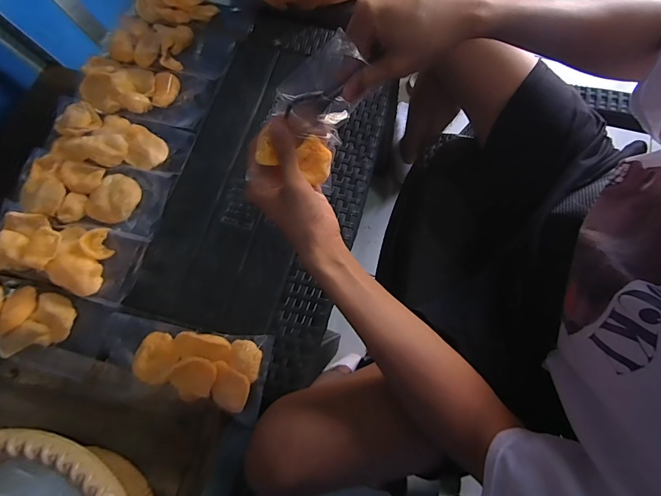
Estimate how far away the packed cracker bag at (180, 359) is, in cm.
43.0
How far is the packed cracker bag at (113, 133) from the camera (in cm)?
50.6
